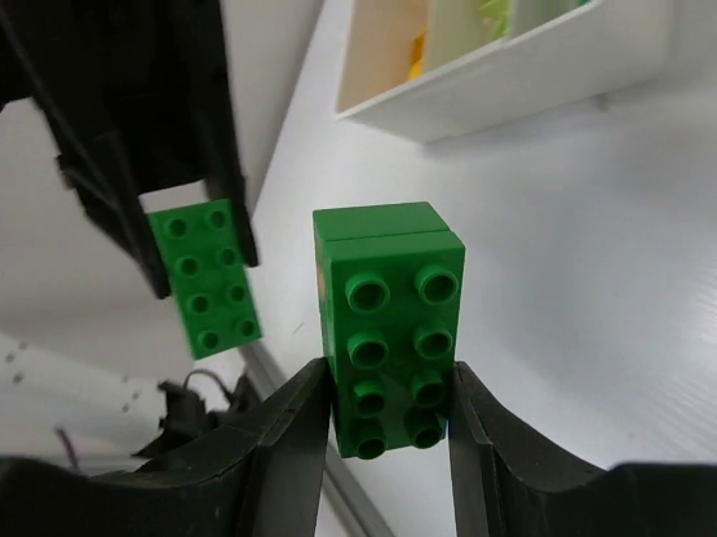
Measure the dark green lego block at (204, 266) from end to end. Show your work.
True size ~ 5.7 cm
Edges: (188, 207), (228, 348)
Size in pixels = sqrt((228 - 188)**2 + (348 - 207)**2) = 147 px
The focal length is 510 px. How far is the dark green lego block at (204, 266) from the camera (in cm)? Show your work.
Distance from the camera = focal length * true size / size in pixels = 510 * 5.7 / 147 = 19.8 cm
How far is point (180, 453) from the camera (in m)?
0.081
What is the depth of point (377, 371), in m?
0.128
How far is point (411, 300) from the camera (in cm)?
11.9
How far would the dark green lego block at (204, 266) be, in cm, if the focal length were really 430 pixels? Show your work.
Distance from the camera = focal length * true size / size in pixels = 430 * 5.7 / 147 = 16.7 cm
